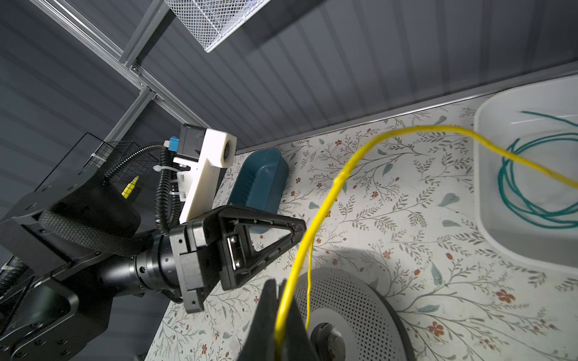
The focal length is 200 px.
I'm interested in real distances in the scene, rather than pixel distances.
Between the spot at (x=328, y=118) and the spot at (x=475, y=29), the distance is 33.2 cm.
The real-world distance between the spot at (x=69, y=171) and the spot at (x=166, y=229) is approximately 58.9 cm.
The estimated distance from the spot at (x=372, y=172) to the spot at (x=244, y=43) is 41.4 cm.
